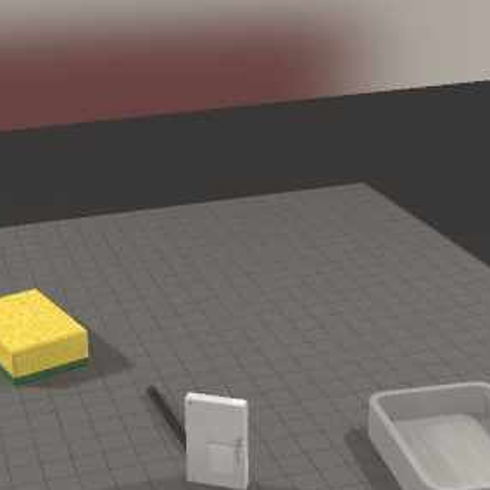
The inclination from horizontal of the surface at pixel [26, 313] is 0°.
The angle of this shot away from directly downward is 69°.
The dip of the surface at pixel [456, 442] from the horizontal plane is 0°.
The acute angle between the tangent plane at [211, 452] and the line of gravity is 0°.
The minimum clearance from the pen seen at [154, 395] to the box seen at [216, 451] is 0.8 in.
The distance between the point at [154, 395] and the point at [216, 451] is 4.8 in.
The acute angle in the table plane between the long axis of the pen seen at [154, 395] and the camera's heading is 23°.
